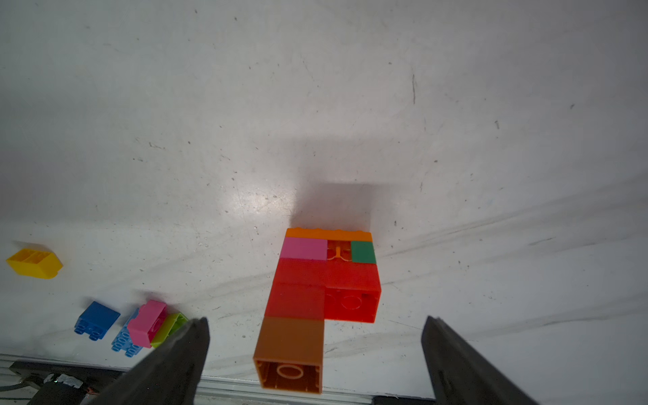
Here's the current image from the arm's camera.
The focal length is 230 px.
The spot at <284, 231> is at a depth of 18.3cm.
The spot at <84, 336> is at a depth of 30.9cm.
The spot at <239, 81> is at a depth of 12.9cm.
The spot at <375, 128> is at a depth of 13.6cm.
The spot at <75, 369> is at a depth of 36.9cm.
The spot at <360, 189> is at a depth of 15.8cm.
